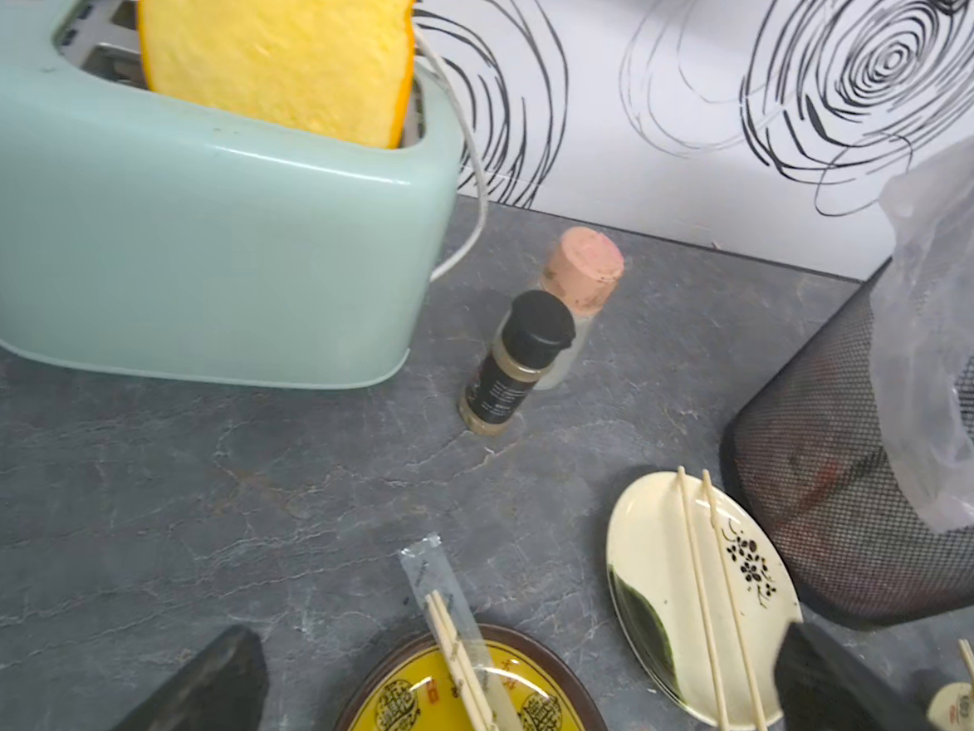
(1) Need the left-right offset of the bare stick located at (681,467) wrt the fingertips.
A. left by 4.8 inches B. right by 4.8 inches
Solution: B
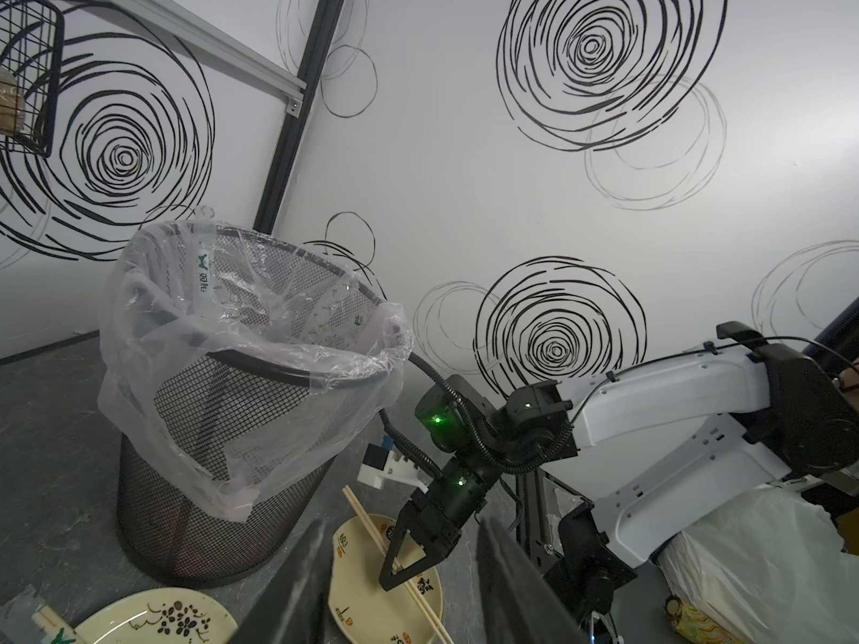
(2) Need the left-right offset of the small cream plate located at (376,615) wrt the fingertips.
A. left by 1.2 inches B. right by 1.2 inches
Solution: A
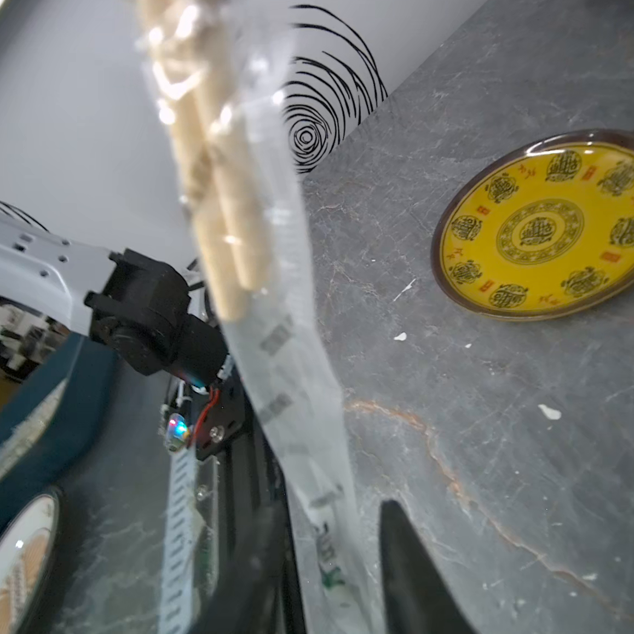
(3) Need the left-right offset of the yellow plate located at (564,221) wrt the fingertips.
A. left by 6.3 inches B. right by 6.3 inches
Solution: B
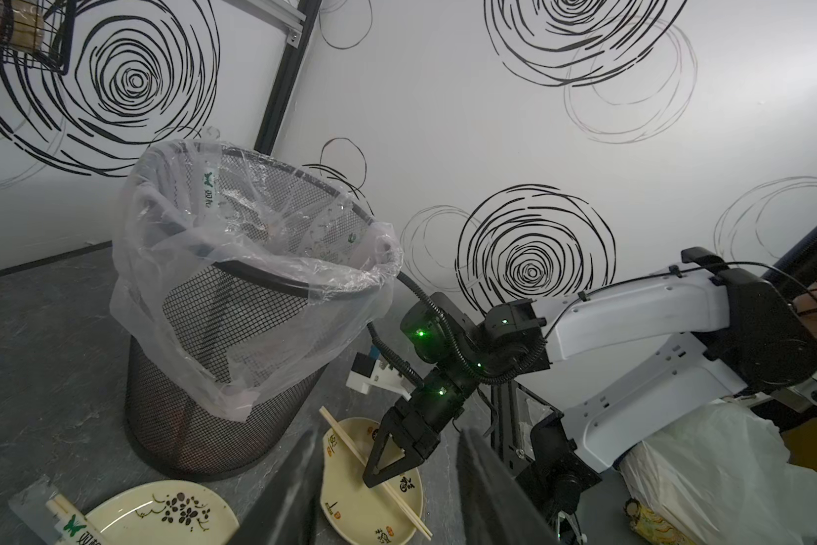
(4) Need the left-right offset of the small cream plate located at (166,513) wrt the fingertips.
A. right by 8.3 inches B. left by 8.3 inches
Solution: B
